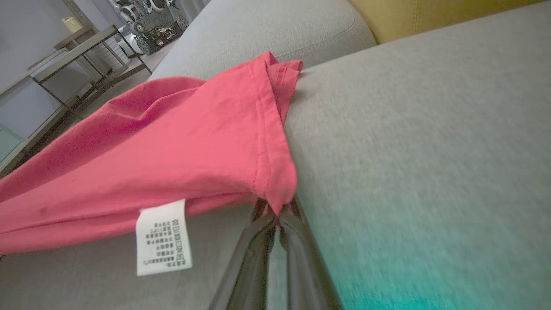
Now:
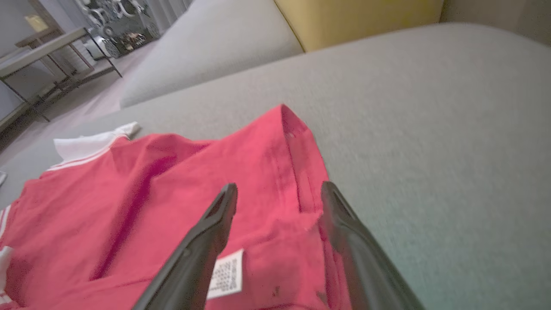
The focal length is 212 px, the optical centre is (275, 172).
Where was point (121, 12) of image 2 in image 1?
[151, 6]
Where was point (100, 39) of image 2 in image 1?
[132, 37]
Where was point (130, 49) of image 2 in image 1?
[160, 44]
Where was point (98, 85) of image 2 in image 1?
[131, 83]
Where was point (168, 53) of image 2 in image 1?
[190, 48]
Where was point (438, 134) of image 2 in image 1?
out of view
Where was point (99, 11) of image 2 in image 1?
[130, 7]
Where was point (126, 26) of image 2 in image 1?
[156, 21]
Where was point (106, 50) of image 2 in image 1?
[138, 47]
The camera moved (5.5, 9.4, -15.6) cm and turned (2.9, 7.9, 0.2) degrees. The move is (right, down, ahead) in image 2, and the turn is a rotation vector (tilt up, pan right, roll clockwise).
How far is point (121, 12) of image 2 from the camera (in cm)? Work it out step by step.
In image 1: (151, 6)
Lens distortion: too large to triangulate
Depth by eye ~ 253.1 cm
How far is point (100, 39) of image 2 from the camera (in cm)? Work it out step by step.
In image 1: (132, 37)
Lens distortion: too large to triangulate
Depth by eye ~ 263.9 cm
